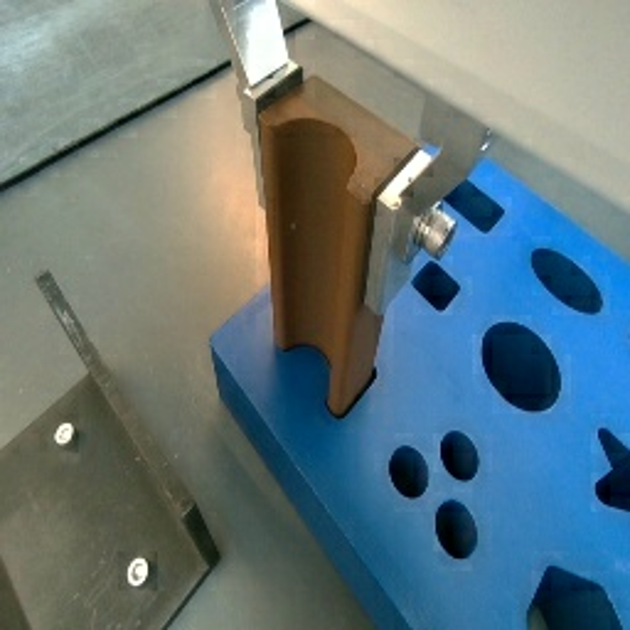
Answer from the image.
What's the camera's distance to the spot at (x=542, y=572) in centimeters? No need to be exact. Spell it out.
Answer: Sixteen centimetres
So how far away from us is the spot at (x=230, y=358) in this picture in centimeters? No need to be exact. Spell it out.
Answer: Twenty centimetres
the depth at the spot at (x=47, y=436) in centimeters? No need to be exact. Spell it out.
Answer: Twenty-two centimetres
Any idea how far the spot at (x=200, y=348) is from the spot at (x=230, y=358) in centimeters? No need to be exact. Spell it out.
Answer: Seven centimetres
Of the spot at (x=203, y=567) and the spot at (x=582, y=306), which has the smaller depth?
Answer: The spot at (x=203, y=567)
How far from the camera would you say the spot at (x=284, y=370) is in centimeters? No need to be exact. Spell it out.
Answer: Twenty centimetres
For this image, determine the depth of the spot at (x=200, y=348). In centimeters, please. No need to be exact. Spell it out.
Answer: Twenty-six centimetres
